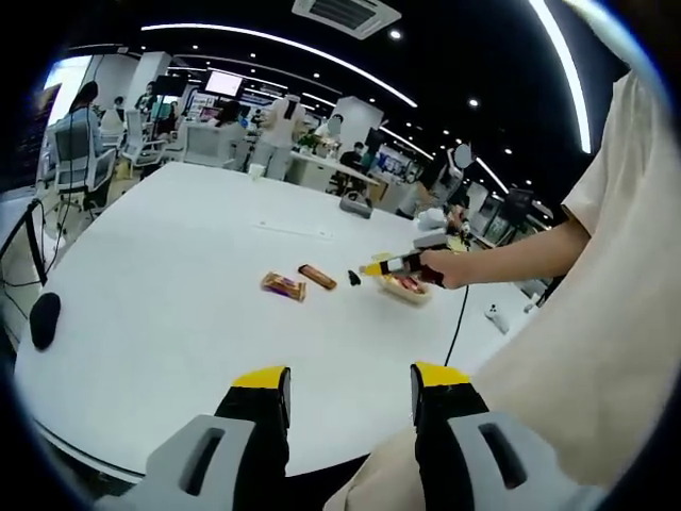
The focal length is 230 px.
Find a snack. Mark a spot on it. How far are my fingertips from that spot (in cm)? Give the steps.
Where the fingertips would meet: at (343, 350), depth ≈ 12.4 cm
Snack: at (272, 282), depth ≈ 40.0 cm
Ahead = object depth - fingertip depth = 40.0 - 12.4 = 27.6 cm
Right of the fingertips ≈ -13.4 cm
Down from the fingertips ≈ -1.4 cm
Straight-line distance = √(ahead² + right² + down²) = √(27.6² + (-13.4)² + (-1.4)²) = 30.7 cm
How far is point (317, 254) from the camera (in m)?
0.578
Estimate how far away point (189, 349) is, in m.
0.221
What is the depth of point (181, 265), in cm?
32.7
